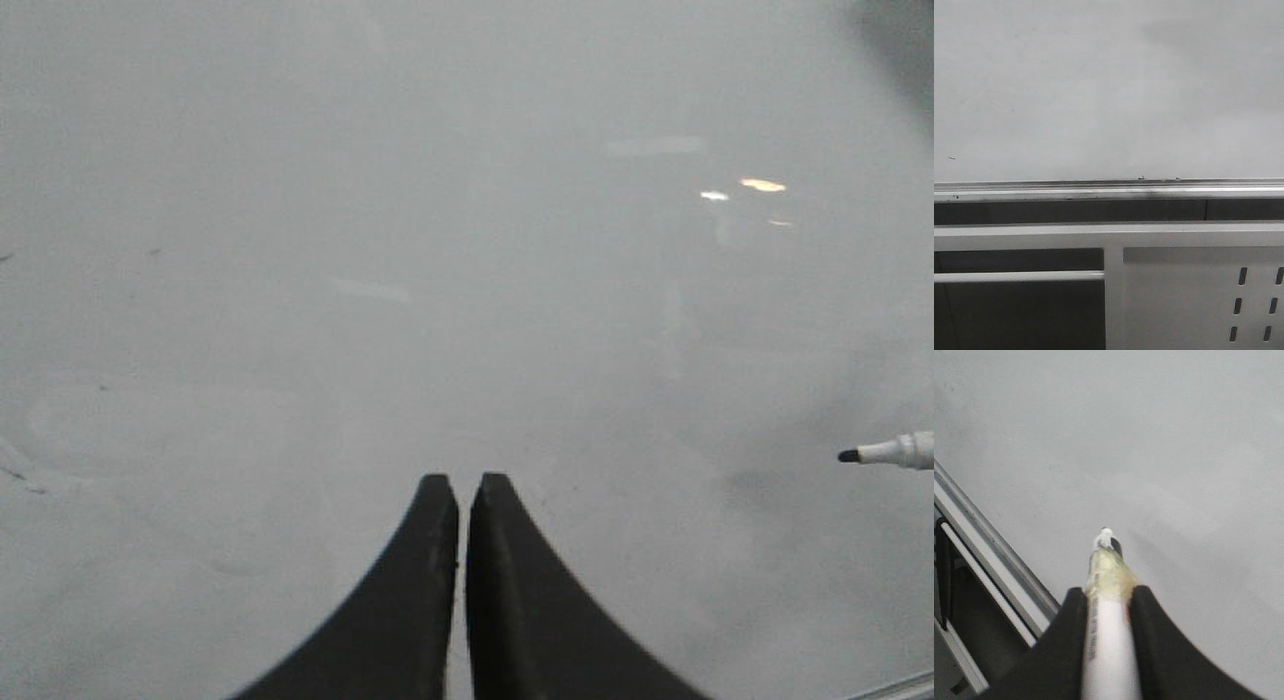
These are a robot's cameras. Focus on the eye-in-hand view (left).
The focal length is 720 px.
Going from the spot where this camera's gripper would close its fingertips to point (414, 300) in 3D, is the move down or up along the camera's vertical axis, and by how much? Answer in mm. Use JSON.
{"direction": "up", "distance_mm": 39}

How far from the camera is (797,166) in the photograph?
1.014 ft

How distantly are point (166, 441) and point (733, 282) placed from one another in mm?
224

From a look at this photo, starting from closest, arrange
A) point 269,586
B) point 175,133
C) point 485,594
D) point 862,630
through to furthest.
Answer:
point 485,594
point 175,133
point 269,586
point 862,630

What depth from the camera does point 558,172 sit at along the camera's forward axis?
243 millimetres

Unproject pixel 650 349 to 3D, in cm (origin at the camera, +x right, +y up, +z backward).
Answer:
(7.2, -1.1, -28.2)

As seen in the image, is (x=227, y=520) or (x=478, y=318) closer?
(x=227, y=520)

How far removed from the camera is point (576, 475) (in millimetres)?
274

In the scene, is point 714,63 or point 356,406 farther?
point 714,63

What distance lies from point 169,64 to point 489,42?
0.313 feet

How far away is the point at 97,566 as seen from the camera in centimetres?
18.8

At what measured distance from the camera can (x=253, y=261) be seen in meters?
0.196

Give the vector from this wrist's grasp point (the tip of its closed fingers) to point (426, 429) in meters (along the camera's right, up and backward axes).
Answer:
(-0.013, -0.002, -0.117)

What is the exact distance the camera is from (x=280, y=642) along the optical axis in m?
0.219

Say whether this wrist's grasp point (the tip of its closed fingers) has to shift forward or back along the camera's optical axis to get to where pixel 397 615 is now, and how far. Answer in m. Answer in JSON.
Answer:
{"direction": "back", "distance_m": 0.042}

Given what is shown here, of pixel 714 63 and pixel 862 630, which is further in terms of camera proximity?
pixel 862 630

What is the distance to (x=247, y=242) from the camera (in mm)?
196

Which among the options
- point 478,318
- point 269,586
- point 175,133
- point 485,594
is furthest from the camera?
point 478,318

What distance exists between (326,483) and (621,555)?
0.142 metres

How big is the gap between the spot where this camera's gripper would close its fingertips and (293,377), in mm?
104

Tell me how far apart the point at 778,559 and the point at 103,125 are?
349 mm

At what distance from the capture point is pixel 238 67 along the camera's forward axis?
0.631 ft

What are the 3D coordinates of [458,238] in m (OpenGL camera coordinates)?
(-0.003, 0.026, -0.226)

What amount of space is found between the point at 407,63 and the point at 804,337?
8.96 inches

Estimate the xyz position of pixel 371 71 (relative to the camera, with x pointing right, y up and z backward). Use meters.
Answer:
(-0.028, 0.072, -0.209)

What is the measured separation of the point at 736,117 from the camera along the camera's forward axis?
0.287m

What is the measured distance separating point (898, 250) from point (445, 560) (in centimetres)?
35.5
